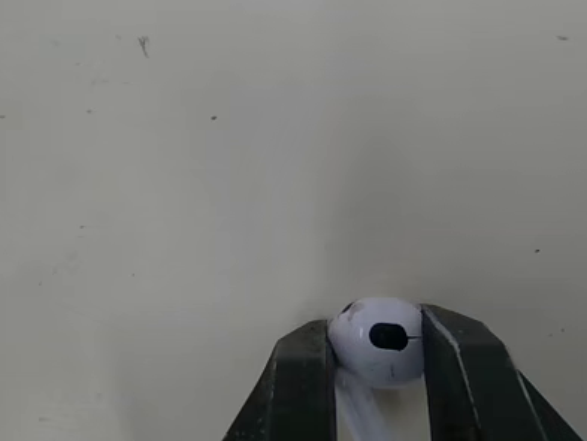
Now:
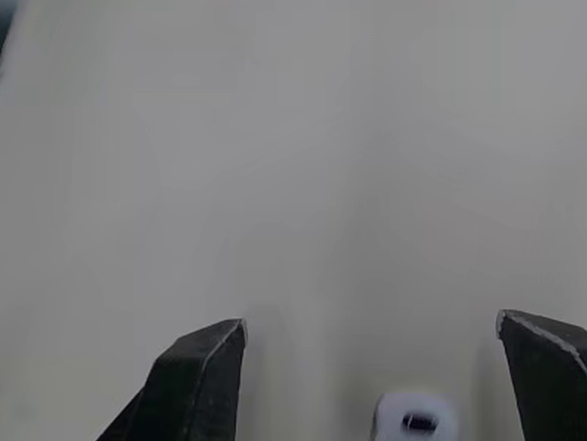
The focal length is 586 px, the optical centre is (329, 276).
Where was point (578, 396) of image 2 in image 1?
on the gripper
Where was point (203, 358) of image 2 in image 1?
on the gripper
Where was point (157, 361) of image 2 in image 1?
on the gripper
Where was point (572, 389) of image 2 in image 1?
on the gripper
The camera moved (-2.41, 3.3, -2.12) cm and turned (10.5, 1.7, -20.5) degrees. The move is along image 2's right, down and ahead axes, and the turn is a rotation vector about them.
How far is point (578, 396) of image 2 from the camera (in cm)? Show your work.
In image 1: it moves with the camera, so can't triangulate
Depth by eye ≈ 7.4 cm
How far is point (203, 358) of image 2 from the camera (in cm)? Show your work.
In image 1: it moves with the camera, so can't triangulate
Depth by eye ≈ 7.8 cm
